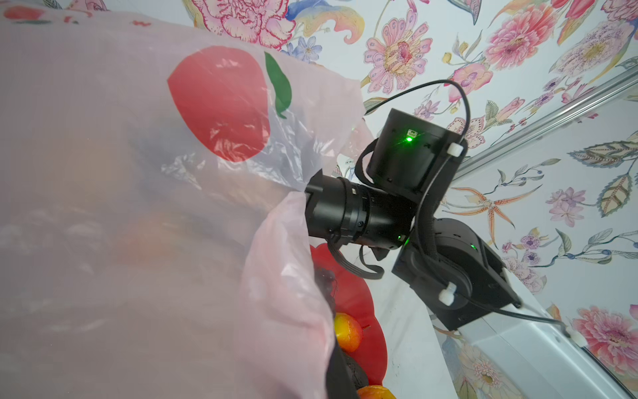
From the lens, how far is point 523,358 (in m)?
0.173

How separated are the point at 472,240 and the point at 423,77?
17.28 inches

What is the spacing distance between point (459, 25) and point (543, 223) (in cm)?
54.1

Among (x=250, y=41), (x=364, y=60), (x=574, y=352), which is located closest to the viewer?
(x=574, y=352)

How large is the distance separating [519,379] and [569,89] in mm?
748

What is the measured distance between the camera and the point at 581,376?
0.160 meters

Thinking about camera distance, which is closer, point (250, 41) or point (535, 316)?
point (535, 316)

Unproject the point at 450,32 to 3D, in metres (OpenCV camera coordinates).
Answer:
(0.265, -0.298, 0.440)

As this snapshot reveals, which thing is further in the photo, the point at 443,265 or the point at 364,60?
the point at 364,60

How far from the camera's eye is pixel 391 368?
17.54 inches

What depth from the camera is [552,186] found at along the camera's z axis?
0.615m

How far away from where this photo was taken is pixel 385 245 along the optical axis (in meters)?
0.219

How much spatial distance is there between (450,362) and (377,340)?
1.551ft

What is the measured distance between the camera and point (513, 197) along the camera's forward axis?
0.669 metres

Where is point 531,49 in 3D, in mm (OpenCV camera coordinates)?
(473, -296, 488)

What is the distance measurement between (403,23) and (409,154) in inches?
14.55

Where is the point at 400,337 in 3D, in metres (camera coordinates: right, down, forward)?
(0.193, 0.308, 0.512)

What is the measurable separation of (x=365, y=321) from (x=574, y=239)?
1.955 ft

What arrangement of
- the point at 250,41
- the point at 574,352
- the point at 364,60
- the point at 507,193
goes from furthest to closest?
the point at 507,193 → the point at 364,60 → the point at 250,41 → the point at 574,352

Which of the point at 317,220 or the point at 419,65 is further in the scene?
the point at 419,65

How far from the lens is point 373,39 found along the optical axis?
0.431 metres

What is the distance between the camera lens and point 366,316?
395mm

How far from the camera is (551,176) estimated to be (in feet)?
2.042
